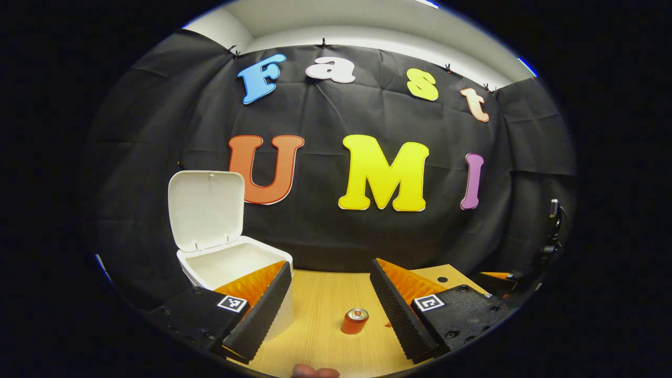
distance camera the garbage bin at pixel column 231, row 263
It's 326 mm away.
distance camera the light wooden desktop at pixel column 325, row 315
It's 389 mm away.
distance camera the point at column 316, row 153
It's 589 mm away.
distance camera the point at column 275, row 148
It's 588 mm away.
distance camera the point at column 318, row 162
It's 588 mm away.
